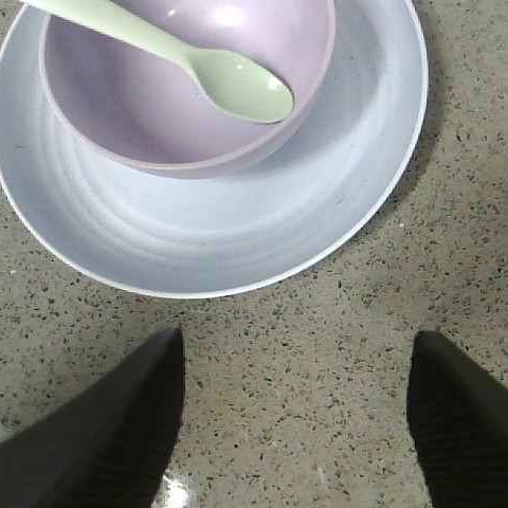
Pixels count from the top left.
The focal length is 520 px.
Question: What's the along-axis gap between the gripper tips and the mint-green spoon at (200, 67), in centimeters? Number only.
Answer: 17.0

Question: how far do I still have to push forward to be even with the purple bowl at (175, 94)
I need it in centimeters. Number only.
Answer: 19.4

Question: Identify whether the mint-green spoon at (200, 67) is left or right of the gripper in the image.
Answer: left

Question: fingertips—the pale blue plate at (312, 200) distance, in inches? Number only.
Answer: 5.9

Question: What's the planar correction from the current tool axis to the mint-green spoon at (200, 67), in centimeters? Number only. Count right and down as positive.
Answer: [-4.7, -5.6]

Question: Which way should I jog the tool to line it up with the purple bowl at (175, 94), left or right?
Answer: left

